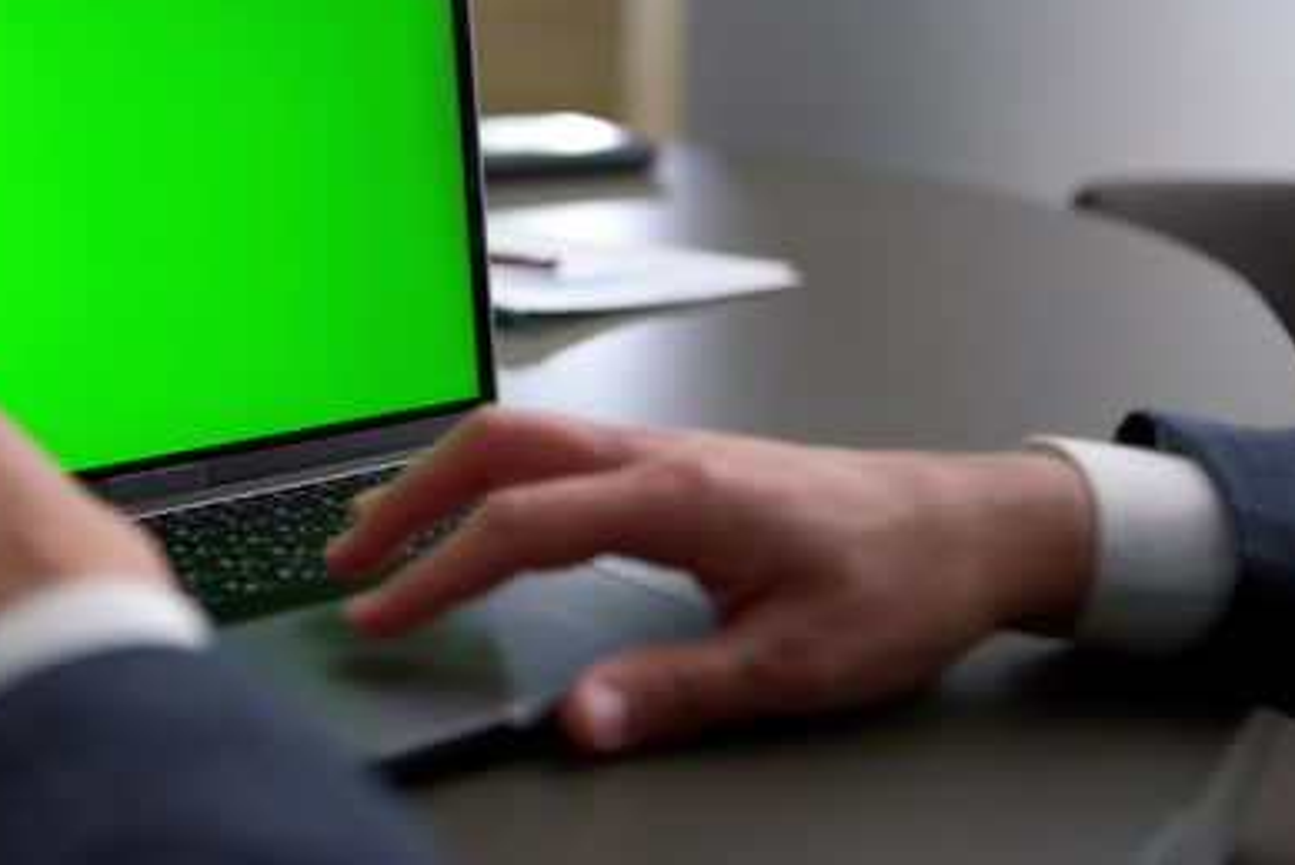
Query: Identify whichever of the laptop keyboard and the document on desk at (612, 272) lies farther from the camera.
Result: document on desk
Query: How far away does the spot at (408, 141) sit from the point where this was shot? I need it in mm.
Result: 940
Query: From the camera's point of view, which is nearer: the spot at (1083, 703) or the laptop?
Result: spot at (1083, 703)
